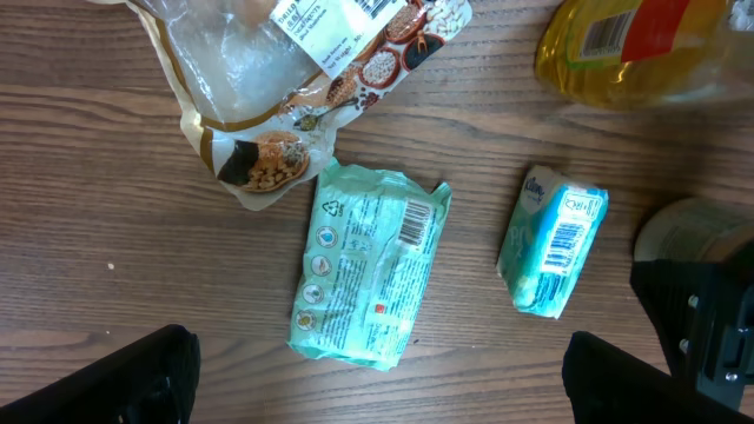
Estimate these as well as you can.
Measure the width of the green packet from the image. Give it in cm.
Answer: 7.5 cm
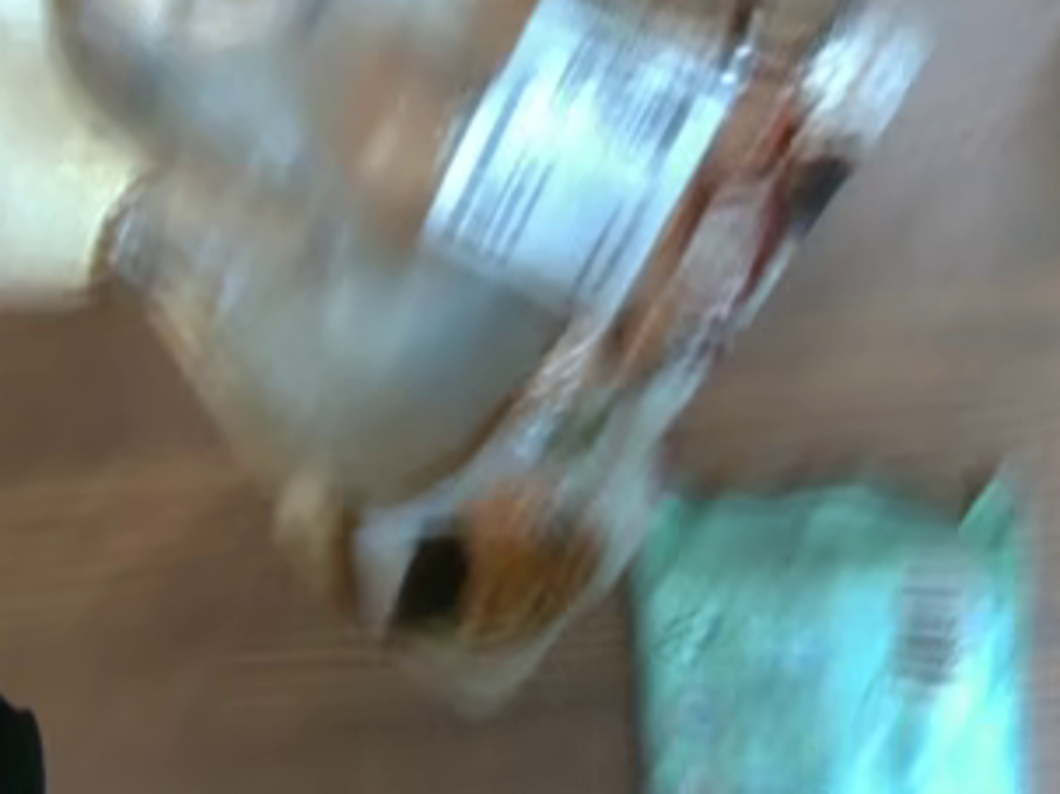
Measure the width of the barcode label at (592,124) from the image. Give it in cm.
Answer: 3.9 cm
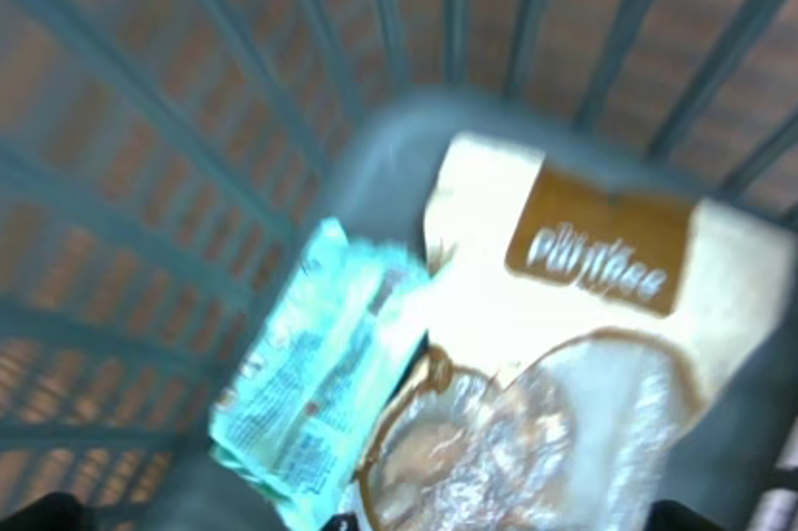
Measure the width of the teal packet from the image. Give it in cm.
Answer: 6.0 cm
